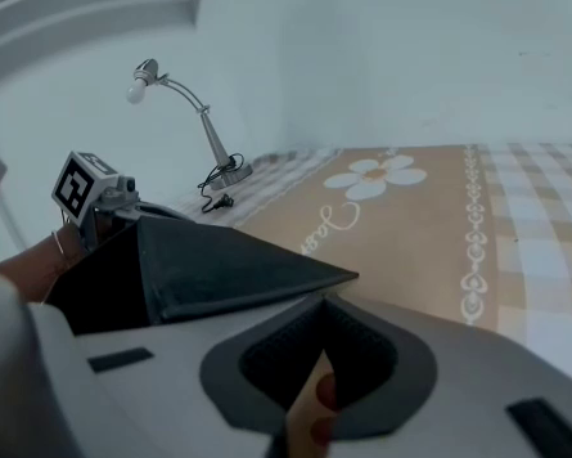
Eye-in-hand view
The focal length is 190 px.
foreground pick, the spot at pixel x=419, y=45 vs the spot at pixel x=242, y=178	The spot at pixel x=419, y=45.
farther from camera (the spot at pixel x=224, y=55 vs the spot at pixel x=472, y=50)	The spot at pixel x=224, y=55.
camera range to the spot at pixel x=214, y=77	0.68 m.
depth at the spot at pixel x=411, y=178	0.24 m.
